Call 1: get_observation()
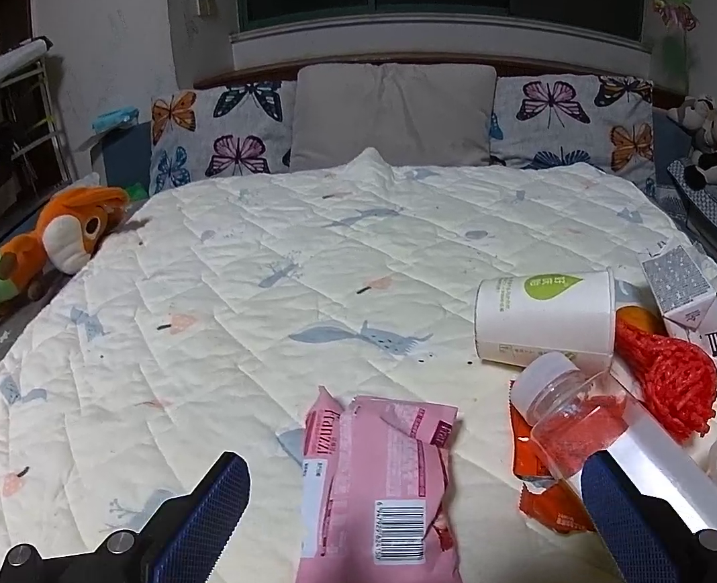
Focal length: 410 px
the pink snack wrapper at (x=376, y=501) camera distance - 6.6 inches
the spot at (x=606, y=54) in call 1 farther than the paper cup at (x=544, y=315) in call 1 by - 51.2 inches
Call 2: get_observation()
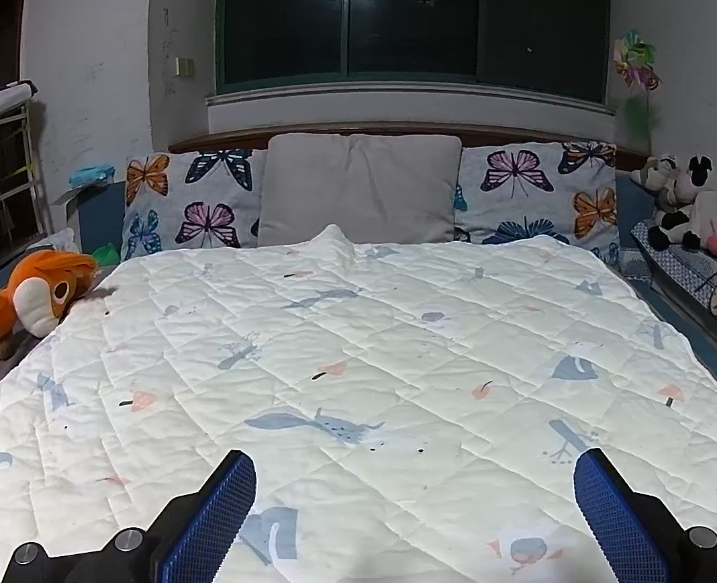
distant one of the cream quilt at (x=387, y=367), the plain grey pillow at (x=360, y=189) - The plain grey pillow
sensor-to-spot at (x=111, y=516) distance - 8.4 inches
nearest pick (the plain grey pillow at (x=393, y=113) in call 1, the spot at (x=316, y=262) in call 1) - The spot at (x=316, y=262) in call 1
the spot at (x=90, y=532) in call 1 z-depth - 7.1 inches
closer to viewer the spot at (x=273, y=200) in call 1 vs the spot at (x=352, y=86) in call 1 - The spot at (x=273, y=200) in call 1
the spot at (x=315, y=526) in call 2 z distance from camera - 8.3 inches
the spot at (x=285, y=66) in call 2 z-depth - 74.7 inches
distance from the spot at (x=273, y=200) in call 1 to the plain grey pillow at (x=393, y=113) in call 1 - 28.0 inches
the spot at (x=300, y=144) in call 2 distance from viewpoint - 48.0 inches
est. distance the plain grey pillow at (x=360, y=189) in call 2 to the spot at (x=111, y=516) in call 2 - 41.9 inches
